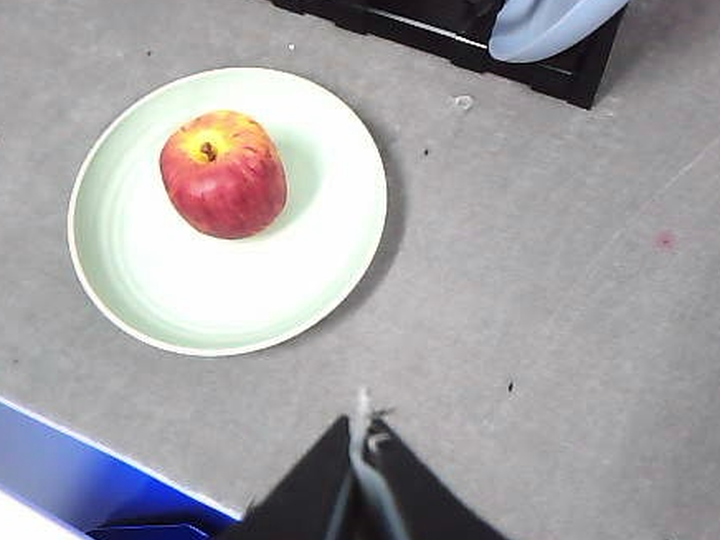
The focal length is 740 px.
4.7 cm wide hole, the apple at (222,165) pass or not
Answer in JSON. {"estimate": false}
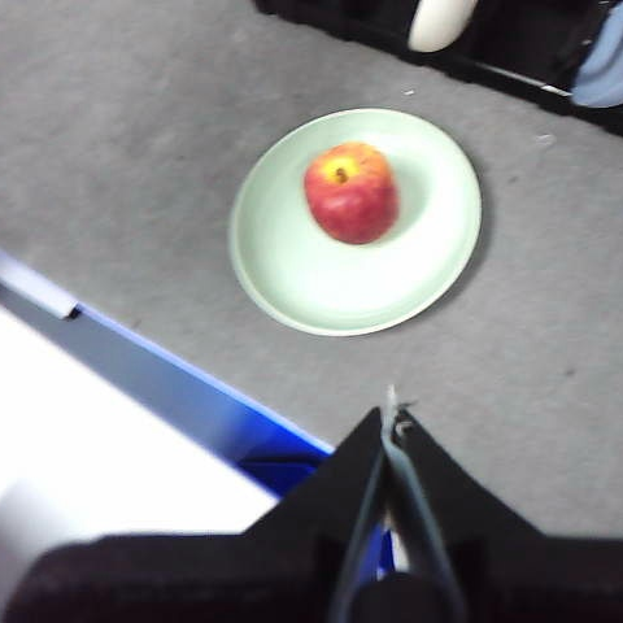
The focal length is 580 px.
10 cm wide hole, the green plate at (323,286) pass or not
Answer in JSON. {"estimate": false}
